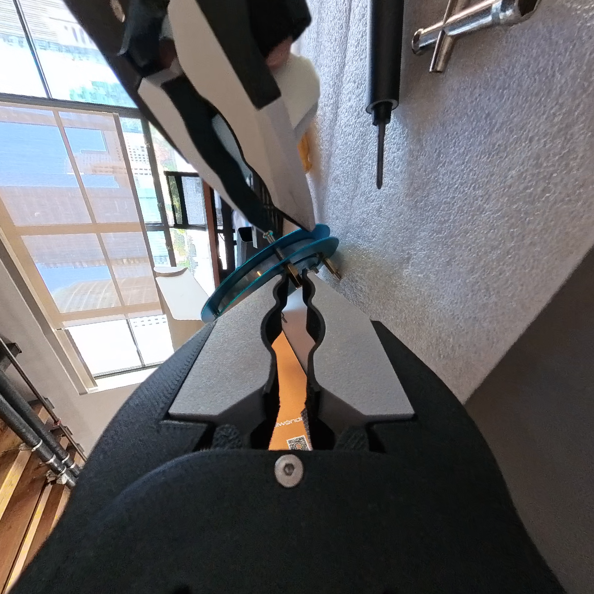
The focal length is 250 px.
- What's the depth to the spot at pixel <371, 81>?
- Roughly 126mm.
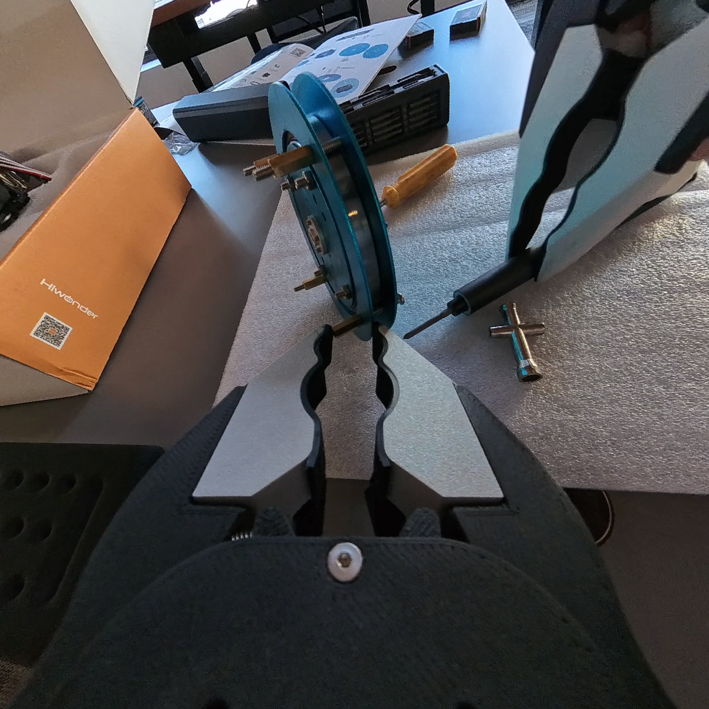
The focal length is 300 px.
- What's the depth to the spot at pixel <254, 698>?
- Roughly 38mm.
